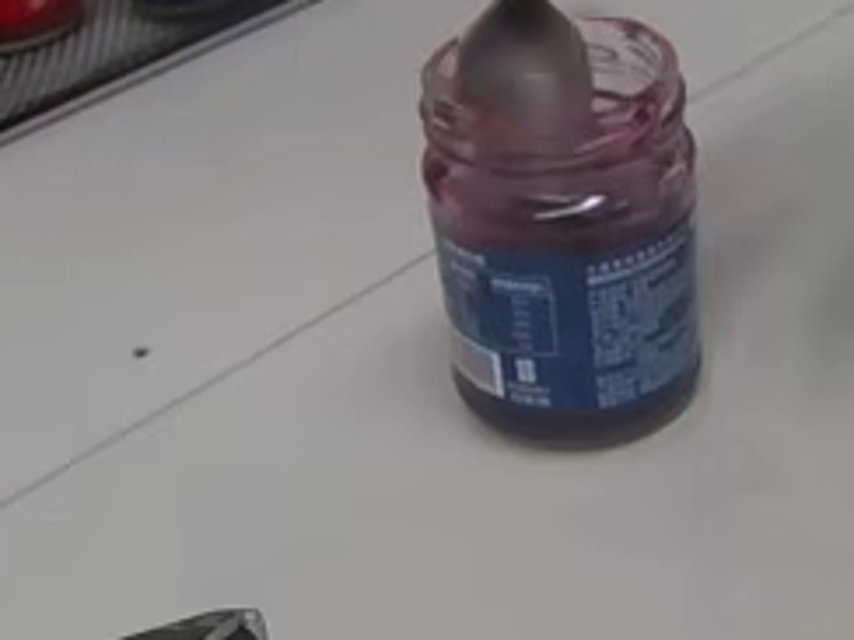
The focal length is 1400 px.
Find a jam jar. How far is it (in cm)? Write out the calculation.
Location: (561, 232)
Opposite edges: (440, 256), (696, 216)
Size in the image = √((696 - 440)² + (256 - 216)²) = 259 px
True size ≈ 5.3 cm
Depth = focal length × true size / size in the image = 1400 × 5.3 / 259 = 28.6 cm
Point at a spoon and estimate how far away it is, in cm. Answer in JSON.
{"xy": [523, 57], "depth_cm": 27.2}
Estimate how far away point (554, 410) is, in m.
0.301
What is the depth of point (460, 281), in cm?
28.8
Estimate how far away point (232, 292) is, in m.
0.371
